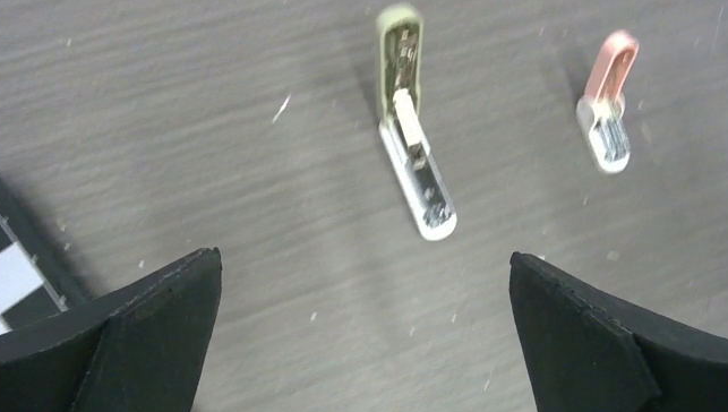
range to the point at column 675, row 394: 68 millimeters.
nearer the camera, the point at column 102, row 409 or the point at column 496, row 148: The point at column 102, row 409.
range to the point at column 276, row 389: 362 millimeters.
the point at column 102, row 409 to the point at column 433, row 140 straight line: 343 millimeters.
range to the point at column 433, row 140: 400 millimeters.
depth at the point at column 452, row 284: 384 millimeters.
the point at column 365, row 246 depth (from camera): 383 millimeters.
